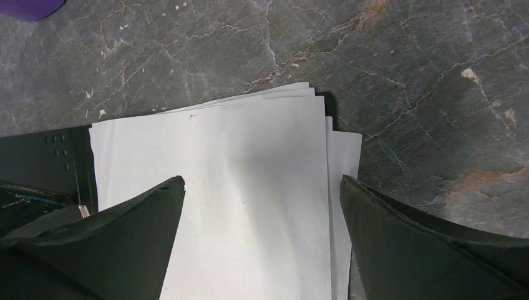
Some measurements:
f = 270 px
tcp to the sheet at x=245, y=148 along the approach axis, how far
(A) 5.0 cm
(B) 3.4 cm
(B) 3.4 cm
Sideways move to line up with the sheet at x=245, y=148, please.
1.1 cm to the left
